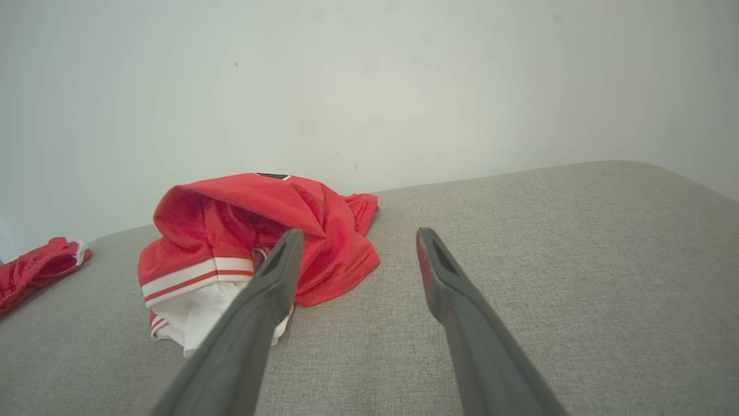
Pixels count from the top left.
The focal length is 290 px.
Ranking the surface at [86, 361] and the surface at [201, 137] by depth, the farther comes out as the surface at [201, 137].
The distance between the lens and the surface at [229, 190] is 21.8 centimetres.
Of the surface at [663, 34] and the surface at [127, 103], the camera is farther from the surface at [127, 103].
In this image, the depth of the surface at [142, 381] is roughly 22.2 centimetres.
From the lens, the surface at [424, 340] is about 20.5 centimetres away.
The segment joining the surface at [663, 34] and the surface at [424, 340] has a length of 64.7 centimetres.
